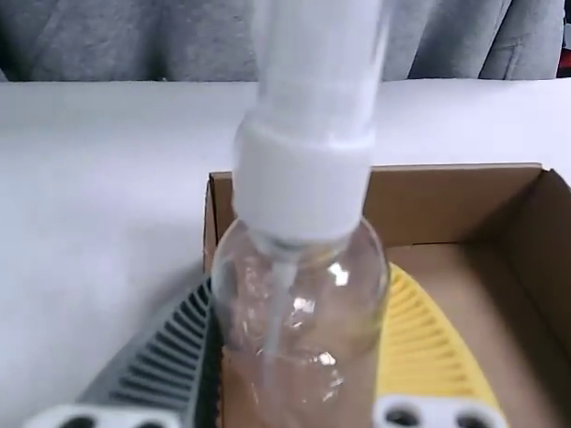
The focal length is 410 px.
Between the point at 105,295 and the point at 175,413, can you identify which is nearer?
the point at 175,413

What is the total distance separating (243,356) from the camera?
9.9 centimetres

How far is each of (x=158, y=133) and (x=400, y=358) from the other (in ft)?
0.917

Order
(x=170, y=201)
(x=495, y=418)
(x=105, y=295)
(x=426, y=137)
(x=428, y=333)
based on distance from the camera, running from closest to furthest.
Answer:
(x=495, y=418) < (x=428, y=333) < (x=105, y=295) < (x=170, y=201) < (x=426, y=137)

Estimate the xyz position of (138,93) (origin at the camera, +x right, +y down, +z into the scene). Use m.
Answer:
(-0.131, -0.108, 0.372)

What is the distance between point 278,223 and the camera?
8.9 centimetres

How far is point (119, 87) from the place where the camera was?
1.233ft

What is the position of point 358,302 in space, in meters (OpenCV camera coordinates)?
(0.017, 0.021, 0.096)

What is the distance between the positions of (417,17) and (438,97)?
0.083 meters

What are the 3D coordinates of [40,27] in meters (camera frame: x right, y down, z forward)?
(-0.173, -0.133, 0.296)

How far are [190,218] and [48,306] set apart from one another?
0.087 m

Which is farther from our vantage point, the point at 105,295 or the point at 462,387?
the point at 105,295

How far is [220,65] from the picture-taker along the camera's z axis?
342mm

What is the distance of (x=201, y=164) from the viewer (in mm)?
294

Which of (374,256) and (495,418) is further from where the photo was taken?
(374,256)

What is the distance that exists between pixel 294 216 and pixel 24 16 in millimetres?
303

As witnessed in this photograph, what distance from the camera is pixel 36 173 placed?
0.916 feet

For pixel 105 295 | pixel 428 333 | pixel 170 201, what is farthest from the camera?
pixel 170 201

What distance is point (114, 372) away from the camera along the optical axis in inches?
3.30

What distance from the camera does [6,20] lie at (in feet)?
0.952

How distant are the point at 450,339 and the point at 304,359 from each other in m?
0.033

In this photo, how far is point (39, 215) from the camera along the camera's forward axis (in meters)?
0.248

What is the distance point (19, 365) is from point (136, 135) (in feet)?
0.623
